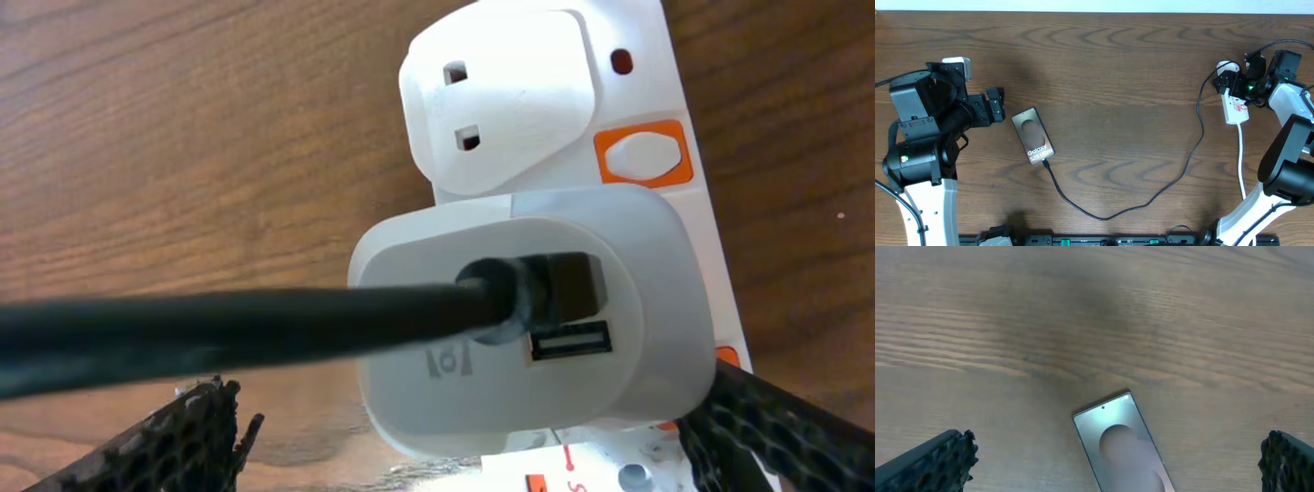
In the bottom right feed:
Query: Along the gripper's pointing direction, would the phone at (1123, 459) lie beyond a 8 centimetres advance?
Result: yes
